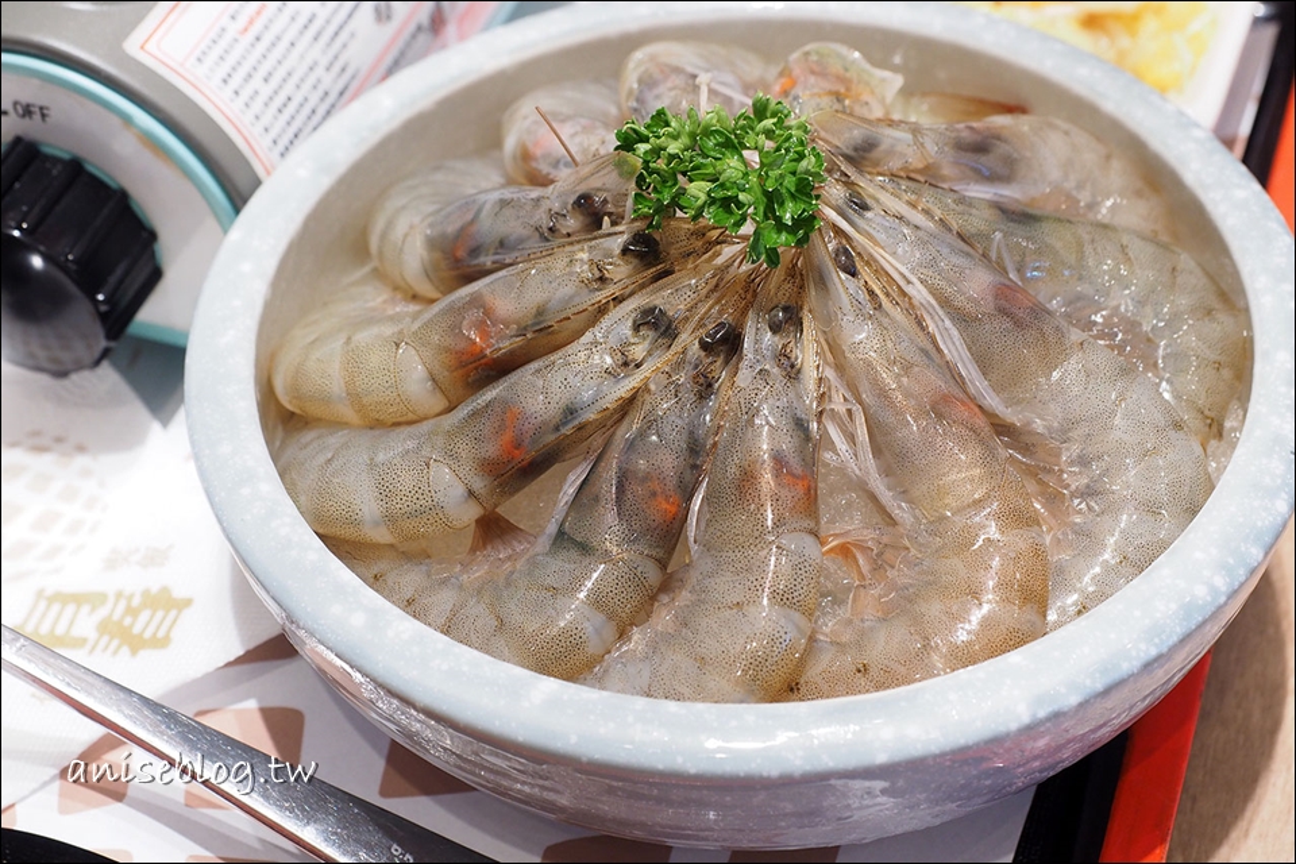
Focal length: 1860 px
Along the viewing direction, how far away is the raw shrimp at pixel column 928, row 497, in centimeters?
34.5

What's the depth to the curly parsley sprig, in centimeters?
34.0

